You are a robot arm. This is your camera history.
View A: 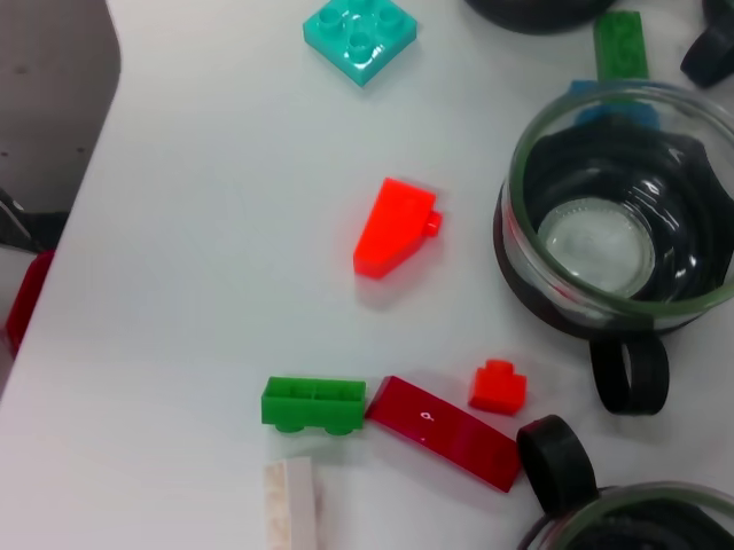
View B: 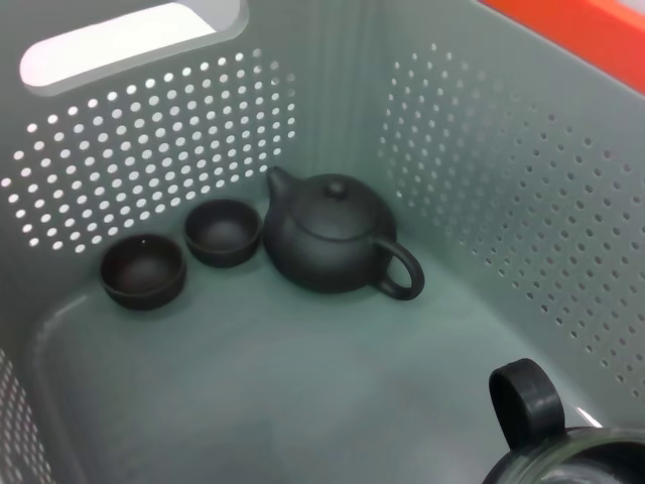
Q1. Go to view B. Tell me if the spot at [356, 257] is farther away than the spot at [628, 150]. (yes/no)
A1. yes

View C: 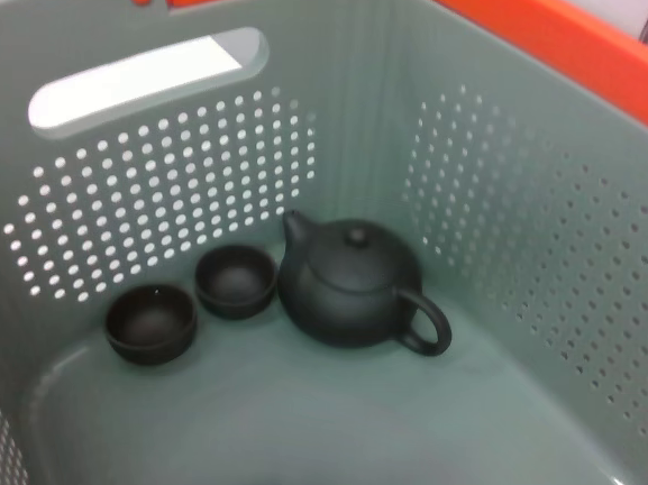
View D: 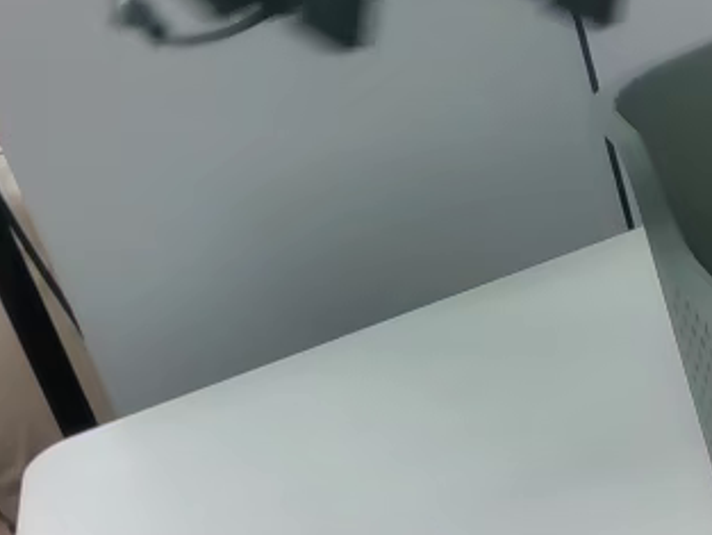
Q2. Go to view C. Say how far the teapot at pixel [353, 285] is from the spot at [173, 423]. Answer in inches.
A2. around 4.7 inches

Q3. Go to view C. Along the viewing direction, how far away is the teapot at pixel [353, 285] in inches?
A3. around 14.6 inches

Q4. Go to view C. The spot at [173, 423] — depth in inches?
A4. around 14.1 inches

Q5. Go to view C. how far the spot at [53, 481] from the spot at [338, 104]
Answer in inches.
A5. around 9.6 inches

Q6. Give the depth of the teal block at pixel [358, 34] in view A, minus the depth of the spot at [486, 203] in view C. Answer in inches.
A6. -4.0 inches

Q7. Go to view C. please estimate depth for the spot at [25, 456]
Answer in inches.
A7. around 13.0 inches

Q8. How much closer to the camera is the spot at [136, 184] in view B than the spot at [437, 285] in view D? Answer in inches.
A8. 24.3 inches

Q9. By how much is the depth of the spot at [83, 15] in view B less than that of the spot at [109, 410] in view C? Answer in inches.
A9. 3.5 inches

